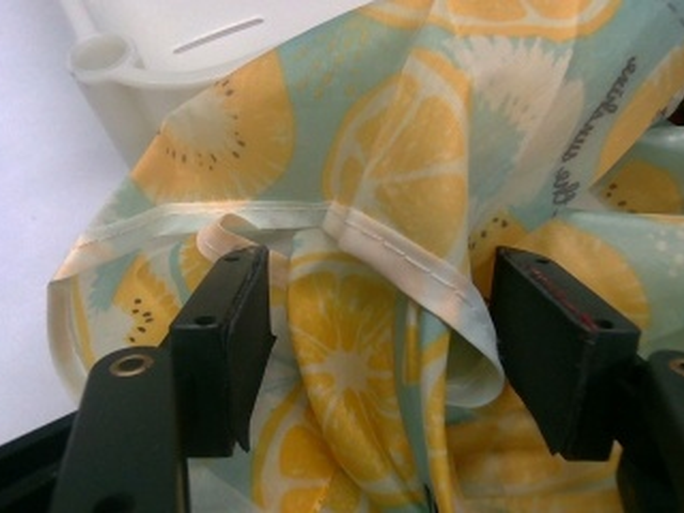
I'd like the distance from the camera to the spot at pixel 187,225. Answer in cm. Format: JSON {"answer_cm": 9.0}
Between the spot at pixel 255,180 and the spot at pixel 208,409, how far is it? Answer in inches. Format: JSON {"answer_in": 1.7}
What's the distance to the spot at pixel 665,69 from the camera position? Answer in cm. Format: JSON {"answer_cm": 9.2}
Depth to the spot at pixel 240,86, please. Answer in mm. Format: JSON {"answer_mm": 80}
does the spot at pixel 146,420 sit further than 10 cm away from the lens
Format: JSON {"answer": false}
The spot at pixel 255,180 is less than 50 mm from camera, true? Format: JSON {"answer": false}
